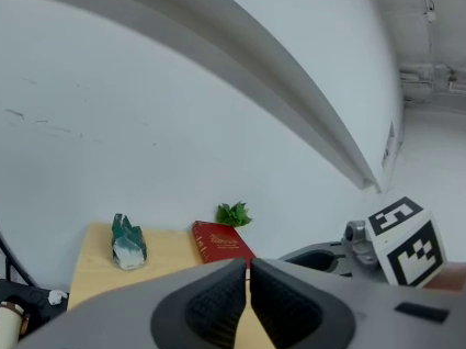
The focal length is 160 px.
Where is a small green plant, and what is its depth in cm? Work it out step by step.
Pixel: (234, 216)
Endpoints: (216, 214), (247, 214)
Apparent size = 247 - 216 = 31 px
Physical size ~ 14.3 cm
Depth = focal length * physical size / apparent size = 160 * 14.3 / 31 = 73.8 cm
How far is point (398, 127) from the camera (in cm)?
199.9
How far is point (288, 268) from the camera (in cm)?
8.9
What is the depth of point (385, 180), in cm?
203.1
